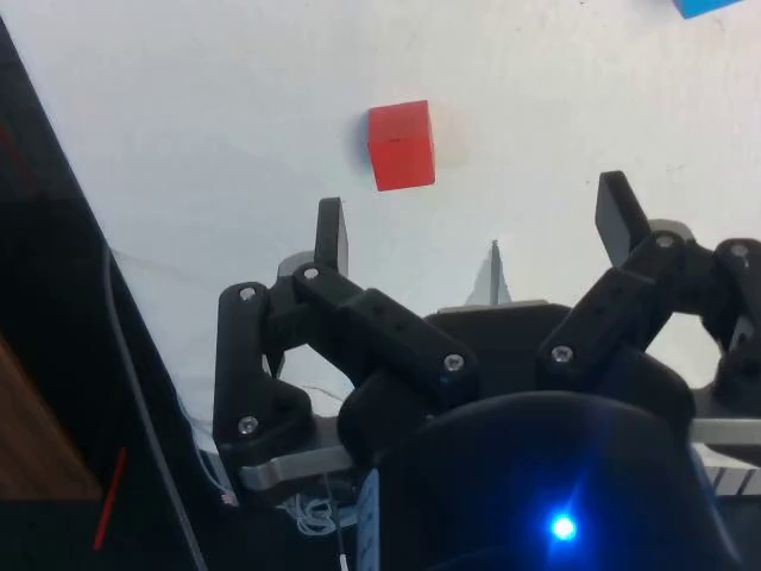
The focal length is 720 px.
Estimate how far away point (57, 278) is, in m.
0.96
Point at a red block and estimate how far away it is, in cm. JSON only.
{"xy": [400, 143], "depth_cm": 56.4}
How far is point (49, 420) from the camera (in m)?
0.98
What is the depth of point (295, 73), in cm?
57.9
